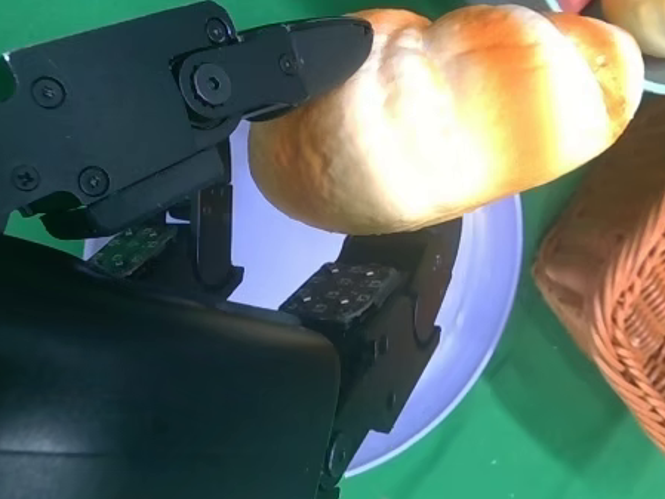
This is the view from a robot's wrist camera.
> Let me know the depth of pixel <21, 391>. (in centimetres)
I'd say 6.9 cm.
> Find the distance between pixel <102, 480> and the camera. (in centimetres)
Close to 7.6 cm.
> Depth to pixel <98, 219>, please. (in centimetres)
9.7 cm.
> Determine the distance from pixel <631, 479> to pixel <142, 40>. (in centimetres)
approx 41.0 cm
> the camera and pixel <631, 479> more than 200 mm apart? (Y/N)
Y
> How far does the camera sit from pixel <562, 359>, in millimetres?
Around 334 mm.
